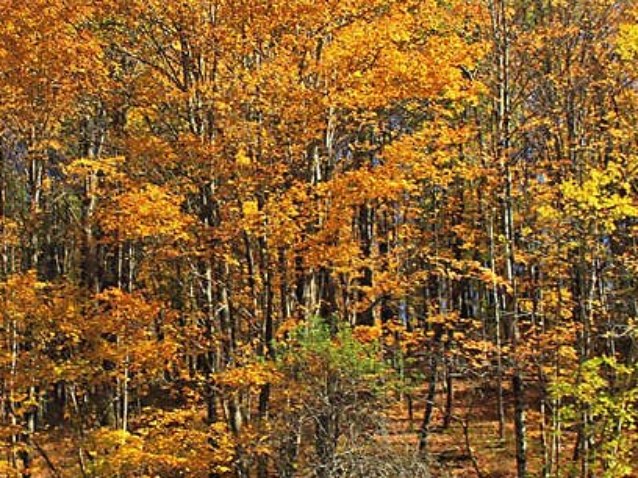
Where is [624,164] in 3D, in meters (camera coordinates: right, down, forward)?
(5.66, -1.38, 17.66)

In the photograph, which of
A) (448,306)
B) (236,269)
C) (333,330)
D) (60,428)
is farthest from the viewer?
(448,306)

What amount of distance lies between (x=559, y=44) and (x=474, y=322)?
6.60 meters

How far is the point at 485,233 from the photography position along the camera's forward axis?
18.1 m

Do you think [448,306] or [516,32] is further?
[448,306]

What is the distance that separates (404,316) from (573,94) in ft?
25.8

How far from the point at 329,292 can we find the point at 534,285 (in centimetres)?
536

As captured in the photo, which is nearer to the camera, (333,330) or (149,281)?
(333,330)

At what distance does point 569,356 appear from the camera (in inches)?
598

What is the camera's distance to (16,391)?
1403cm

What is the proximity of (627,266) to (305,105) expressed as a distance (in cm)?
605

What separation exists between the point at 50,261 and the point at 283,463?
16574 millimetres

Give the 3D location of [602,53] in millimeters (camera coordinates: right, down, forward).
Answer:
(5296, -3505, 17823)

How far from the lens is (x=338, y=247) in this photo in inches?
542

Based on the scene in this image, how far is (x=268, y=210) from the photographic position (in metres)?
13.7

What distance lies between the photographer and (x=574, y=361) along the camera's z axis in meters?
15.7

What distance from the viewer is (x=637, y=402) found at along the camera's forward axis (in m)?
18.7

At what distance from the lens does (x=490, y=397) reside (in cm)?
2337

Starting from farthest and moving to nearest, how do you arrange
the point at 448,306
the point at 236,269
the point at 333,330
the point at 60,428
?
the point at 448,306
the point at 60,428
the point at 236,269
the point at 333,330

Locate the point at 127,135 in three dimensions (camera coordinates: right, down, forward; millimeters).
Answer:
(-3385, -1839, 15307)

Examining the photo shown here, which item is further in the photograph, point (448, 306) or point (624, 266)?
point (448, 306)

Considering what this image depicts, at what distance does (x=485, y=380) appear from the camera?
19.2 meters

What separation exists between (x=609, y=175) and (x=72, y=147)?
523 inches
